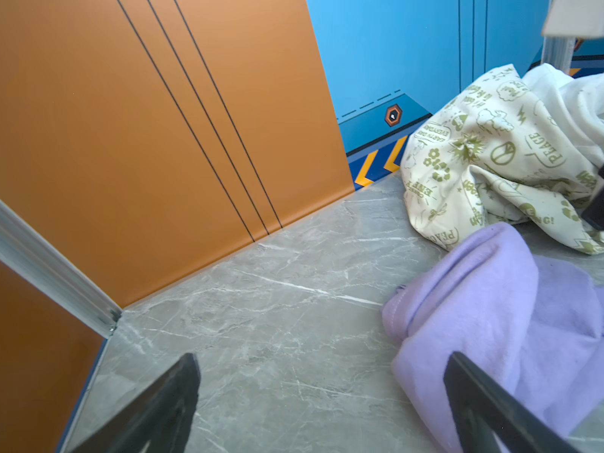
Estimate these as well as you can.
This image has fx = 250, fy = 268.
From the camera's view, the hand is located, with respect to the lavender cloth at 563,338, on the left.
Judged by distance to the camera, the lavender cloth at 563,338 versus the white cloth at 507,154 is closer.
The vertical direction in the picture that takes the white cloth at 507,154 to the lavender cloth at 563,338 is down.
